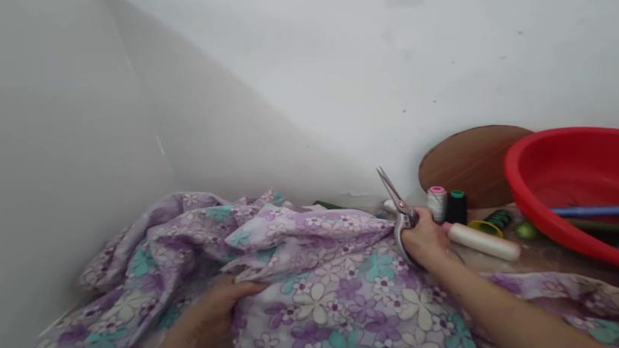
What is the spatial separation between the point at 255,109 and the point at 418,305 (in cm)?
61.0

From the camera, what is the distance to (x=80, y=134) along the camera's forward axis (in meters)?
0.947

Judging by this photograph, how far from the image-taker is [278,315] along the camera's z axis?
1.153ft

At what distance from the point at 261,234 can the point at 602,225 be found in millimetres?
569

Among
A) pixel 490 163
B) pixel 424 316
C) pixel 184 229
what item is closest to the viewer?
pixel 424 316

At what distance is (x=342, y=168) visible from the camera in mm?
652

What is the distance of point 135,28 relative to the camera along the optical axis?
0.548 metres

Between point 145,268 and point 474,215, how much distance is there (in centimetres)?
66.5

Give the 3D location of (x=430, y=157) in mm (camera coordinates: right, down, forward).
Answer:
(280, -50, 527)

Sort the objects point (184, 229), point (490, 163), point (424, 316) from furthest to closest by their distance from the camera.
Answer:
point (490, 163), point (184, 229), point (424, 316)

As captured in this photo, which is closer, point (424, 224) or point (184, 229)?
point (424, 224)

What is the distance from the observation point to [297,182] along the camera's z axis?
2.341ft

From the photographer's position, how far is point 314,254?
0.421 metres

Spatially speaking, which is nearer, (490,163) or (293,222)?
(293,222)

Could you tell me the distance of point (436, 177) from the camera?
54.9 cm

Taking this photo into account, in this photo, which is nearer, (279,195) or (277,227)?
(277,227)

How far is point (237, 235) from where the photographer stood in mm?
375

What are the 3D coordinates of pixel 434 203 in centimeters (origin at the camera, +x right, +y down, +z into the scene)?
(28.7, 8.7, 53.7)

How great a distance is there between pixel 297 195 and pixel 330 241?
32.4 cm

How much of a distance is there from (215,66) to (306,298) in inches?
26.50

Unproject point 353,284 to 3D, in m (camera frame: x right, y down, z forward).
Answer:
(0.069, 0.220, 0.382)

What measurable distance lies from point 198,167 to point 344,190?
1.514ft

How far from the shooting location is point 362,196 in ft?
2.237
